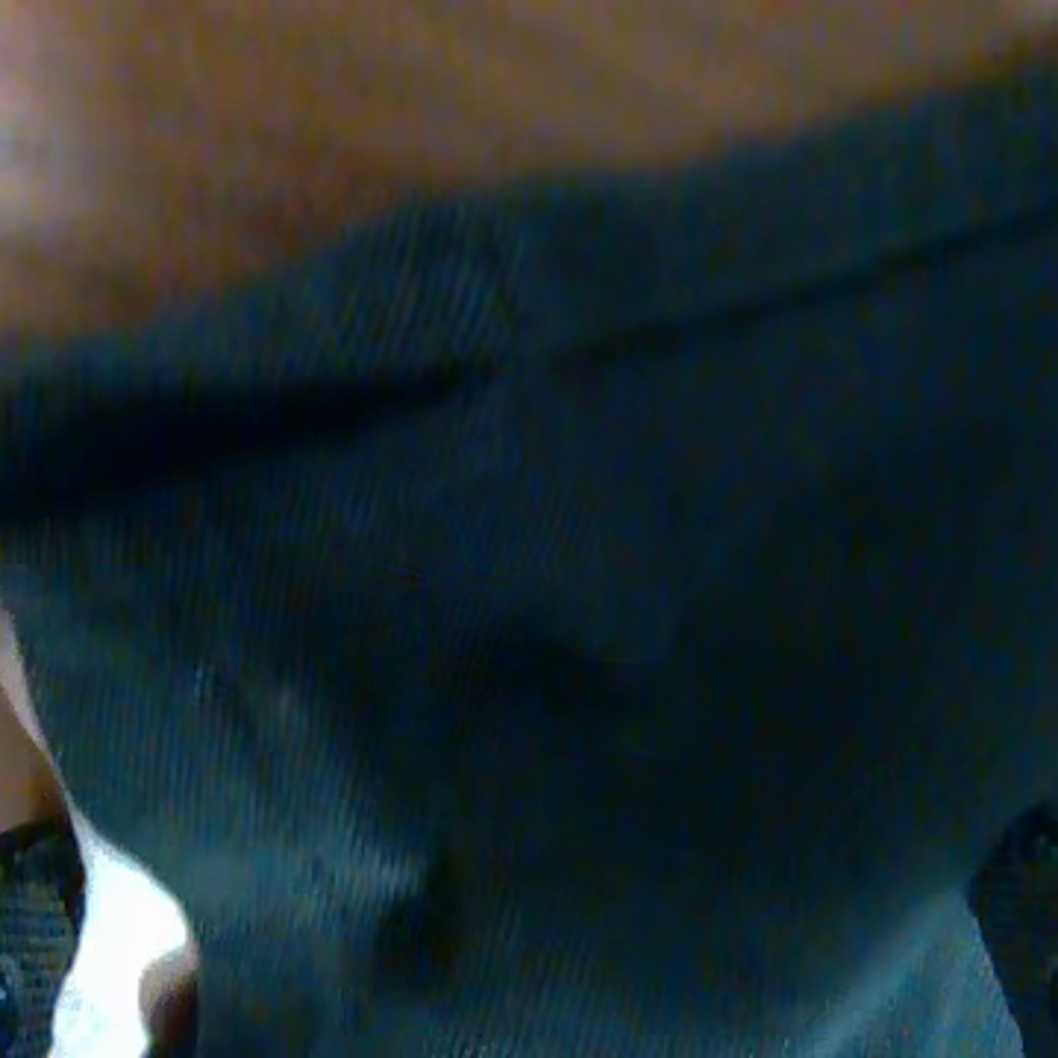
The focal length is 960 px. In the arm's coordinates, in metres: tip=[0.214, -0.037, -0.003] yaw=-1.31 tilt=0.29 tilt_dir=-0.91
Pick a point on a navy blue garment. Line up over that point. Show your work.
Navy blue garment: pixel (768, 512)
Spot straight below the gripper: (501, 816)
Gap right in the picture ≈ 0.028 m
Gap up in the picture ≈ 0.033 m
Picture right, in the arm's axes = (cos(yaw), sin(yaw)) = (cos(-1.31), sin(-1.31)) = (0.258, -0.966)
Picture up, in the arm's axes = (-sin(yaw), cos(yaw)) = (0.966, 0.258)
Move = gap right * picture right + gap up * picture up = 0.028 * (0.258, -0.966) + 0.033 * (0.966, 0.258) = (0.039, -0.019) m
Target = tip + move = (0.214, -0.037) + (0.039, -0.019) = (0.253, -0.056) m
Distance to move = sqrt(0.039^2 + (-0.019)^2) = 0.043 m
Already lined up (within 0.02 m)? 0.043 >= 0.02, so no
